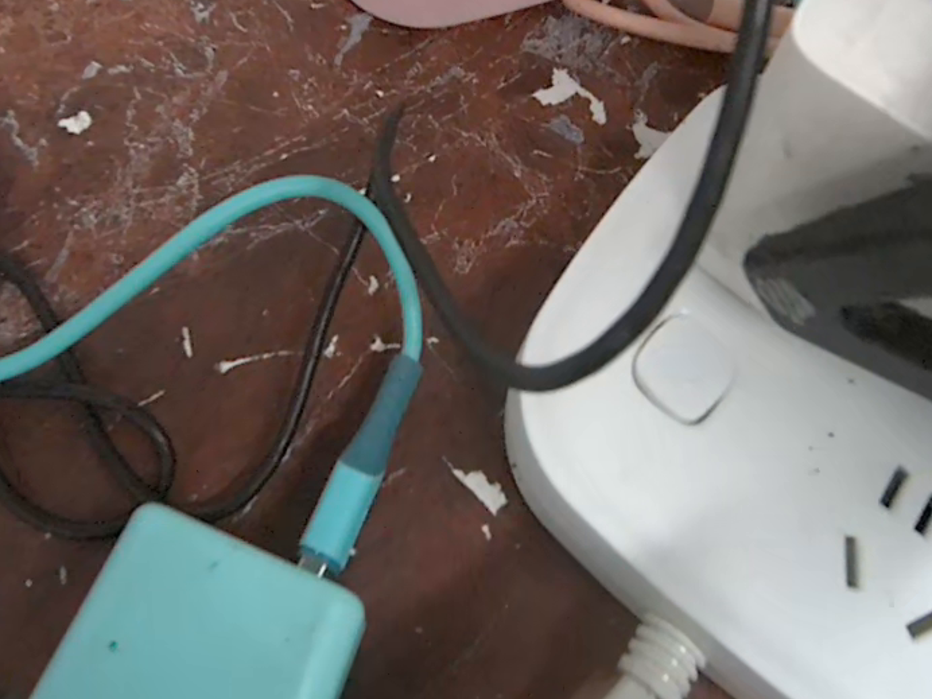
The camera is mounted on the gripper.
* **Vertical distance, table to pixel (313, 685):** 0.025 m
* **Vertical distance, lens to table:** 0.176 m
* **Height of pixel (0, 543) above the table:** 0.000 m
